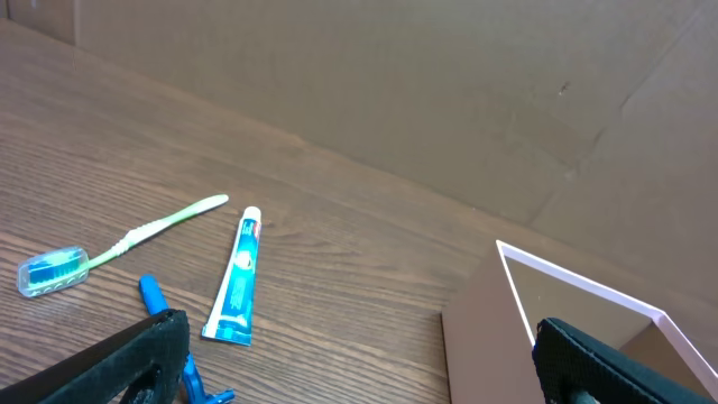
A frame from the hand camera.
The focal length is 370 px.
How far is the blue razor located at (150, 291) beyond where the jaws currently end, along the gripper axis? 0.129 m
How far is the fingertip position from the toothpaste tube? 0.196 m
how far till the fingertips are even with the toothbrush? 0.119 m
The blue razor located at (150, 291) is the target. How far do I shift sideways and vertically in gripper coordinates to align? left by 0.146 m; down by 0.095 m
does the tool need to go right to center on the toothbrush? no
